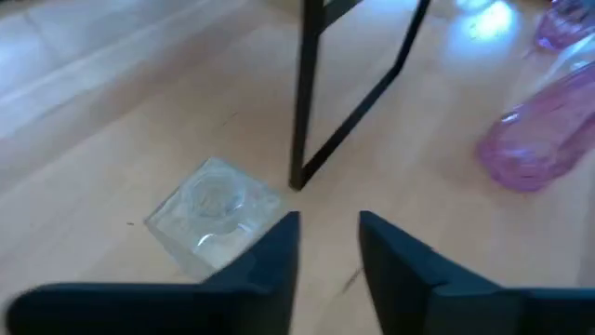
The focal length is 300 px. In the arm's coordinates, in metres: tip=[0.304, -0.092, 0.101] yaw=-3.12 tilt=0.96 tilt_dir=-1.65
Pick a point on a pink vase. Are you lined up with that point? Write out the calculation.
Pink vase: at (540, 139)
Going straight down, the gripper lands at: (293, 292)
Offset right in the image ≈ 0.186 m
Offset up in the image ≈ 0.105 m
Image right, in the arm's axes = (cos(yaw), sin(yaw)) = (cos(-3.12), sin(-3.12)) = (-1.000, -0.022)
Image up, in the arm's axes = (-sin(yaw), cos(yaw)) = (0.022, -1.000)
Move = offset right × image right + offset up × image up = 0.186 × (-1.000, -0.022) + 0.105 × (0.022, -1.000) = (-0.184, -0.109) m
Goal = tip + move = (0.304, -0.092) + (-0.184, -0.109) = (0.120, -0.201) m
Length of the move = √((-0.184)² + (-0.109)²) = 0.214 m
Lined up (within 0.02 m)? 0.214 ≥ 0.02, so no
